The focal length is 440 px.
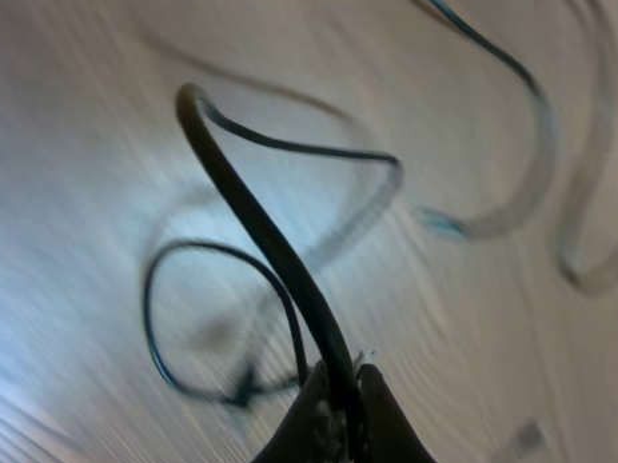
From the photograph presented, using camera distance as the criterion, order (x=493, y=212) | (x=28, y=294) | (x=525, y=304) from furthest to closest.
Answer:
1. (x=525, y=304)
2. (x=493, y=212)
3. (x=28, y=294)

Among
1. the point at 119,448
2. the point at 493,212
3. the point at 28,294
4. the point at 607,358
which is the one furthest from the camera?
the point at 607,358

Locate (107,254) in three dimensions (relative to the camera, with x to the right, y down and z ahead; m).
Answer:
(-0.123, 0.014, 0.281)

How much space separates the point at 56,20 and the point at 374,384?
257mm

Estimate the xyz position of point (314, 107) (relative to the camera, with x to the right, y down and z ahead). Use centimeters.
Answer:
(0.4, -8.3, 29.1)

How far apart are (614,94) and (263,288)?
35.3 cm

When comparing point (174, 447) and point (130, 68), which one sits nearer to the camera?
point (130, 68)

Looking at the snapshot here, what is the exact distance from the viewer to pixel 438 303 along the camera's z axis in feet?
1.215

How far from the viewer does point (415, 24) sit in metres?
0.294

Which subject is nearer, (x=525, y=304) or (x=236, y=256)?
(x=236, y=256)

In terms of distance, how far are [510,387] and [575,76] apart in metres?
0.308

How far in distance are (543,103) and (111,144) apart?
1.069 feet

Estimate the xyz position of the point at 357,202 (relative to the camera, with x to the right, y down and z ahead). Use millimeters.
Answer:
(36, -22, 319)

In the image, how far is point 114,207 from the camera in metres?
0.275

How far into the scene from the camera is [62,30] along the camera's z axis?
242 mm

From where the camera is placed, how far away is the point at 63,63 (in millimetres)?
246

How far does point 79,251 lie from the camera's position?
0.906 feet

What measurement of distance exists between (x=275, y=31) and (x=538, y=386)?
1.419ft

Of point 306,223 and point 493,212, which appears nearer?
point 306,223

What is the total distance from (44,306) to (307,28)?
236 mm

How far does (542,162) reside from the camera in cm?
36.0

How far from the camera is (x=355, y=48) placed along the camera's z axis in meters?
0.287

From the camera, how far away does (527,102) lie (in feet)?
1.109
